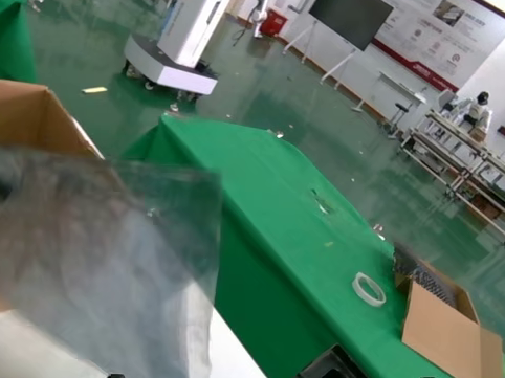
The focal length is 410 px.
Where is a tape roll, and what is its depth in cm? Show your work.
Pixel: (368, 287)
Edges: (353, 279), (385, 303)
Span in pixels = sqrt((385 - 353)^2 + (303 - 279)^2) = 40 px
True span ≈ 9.8 cm
Depth = focal length * true span / span in pixels = 410 * 9.8 / 40 = 100.5 cm
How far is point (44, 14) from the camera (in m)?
3.165
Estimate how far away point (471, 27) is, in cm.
600.5
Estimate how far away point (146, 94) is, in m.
3.026
